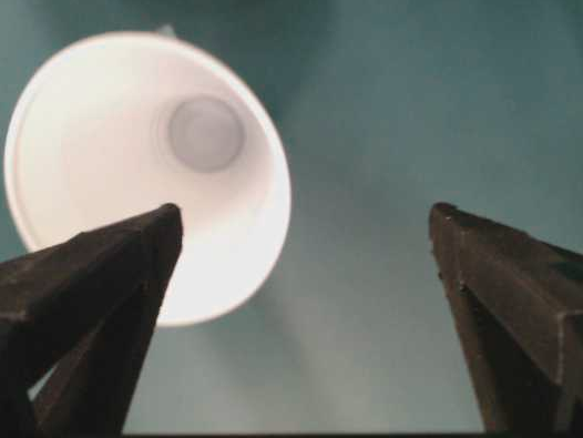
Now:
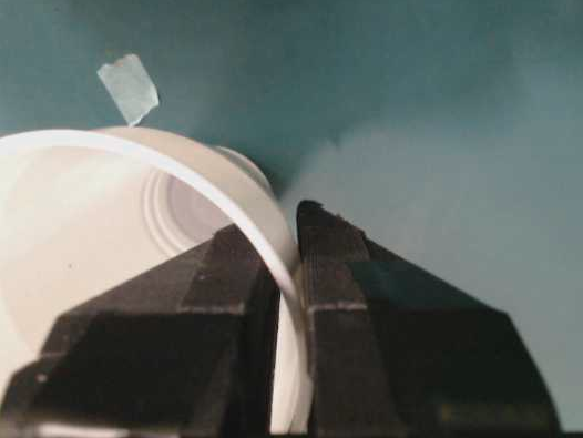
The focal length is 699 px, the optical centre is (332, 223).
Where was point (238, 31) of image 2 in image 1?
[242, 8]
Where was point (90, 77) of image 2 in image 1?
hidden
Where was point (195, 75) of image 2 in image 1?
[210, 39]
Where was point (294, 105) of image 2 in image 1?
[280, 62]
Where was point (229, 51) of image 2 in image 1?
[235, 22]
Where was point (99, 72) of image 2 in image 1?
hidden
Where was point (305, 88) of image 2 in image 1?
[288, 49]
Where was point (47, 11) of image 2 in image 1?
out of view
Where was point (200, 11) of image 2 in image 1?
out of view
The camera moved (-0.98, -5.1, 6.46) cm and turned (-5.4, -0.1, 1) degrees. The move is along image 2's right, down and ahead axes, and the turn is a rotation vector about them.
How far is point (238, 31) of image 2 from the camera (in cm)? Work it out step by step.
In image 1: (242, 8)
Lens distortion: small
Corrected for the turn = (242, 8) rotated by (5.4, 0.1, -1) degrees = (236, -65)
Disparity in y = -65 - 31 = -96 px
Pixels from centre = -65 - 223 = -288 px
Depth = (focal length * move down - pixels from centre * move ahead) / disparity = (699 * (-5.1) - (-288) * 6.46) / (-96) = (-3564.9 - (-1860.48)) / (-96) = -1704.42 / (-96) = 17.8 cm
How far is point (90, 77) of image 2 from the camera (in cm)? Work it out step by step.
In image 1: hidden, so can't triangulate
Depth: about 18.1 cm
